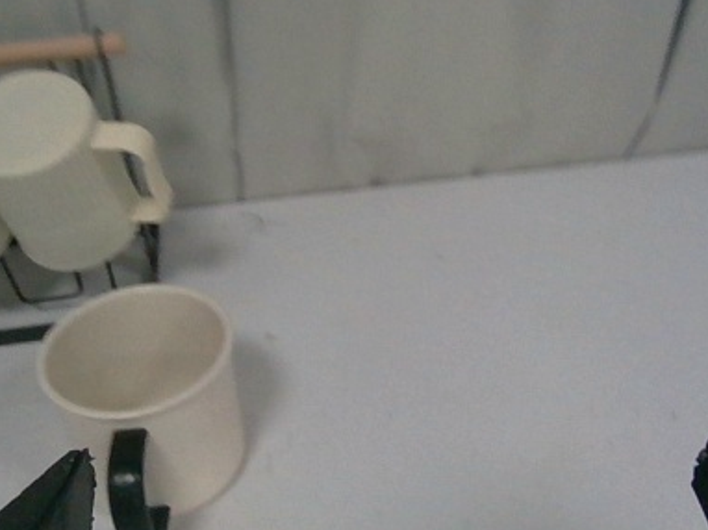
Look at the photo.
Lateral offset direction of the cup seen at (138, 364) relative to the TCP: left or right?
left
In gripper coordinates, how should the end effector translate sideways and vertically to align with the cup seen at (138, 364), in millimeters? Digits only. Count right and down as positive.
(-105, 180)
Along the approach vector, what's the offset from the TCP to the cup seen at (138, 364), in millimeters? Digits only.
269
